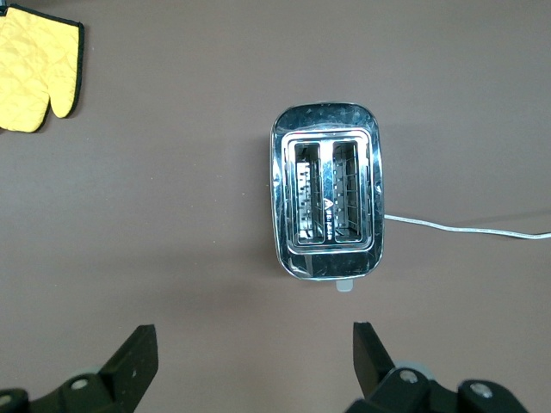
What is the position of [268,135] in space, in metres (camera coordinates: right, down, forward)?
(-0.018, -0.138, 0.637)

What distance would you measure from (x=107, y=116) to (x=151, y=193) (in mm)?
171

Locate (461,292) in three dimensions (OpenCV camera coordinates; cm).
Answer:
(35.8, 16.6, 64.3)

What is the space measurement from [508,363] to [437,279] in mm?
220

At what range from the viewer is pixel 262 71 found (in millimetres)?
632

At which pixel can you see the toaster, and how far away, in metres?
(329, 203), 0.465 metres

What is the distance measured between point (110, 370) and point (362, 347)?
0.094m

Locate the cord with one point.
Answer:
[465,230]

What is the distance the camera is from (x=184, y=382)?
0.665m

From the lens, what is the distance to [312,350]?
2.153ft

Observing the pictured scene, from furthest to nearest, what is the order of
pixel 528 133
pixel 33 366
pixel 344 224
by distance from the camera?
pixel 33 366 → pixel 528 133 → pixel 344 224

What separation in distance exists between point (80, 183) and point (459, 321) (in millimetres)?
789

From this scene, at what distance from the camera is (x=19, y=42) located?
2.016 ft

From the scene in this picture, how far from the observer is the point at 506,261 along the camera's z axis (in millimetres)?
638

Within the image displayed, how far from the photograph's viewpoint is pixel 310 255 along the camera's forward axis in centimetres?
46.4

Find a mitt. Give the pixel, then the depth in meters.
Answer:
(35, 74), 0.621 meters

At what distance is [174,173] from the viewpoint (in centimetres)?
64.5

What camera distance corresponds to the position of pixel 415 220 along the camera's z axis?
638 mm

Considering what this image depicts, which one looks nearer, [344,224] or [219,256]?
[344,224]

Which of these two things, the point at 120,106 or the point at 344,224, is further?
the point at 120,106
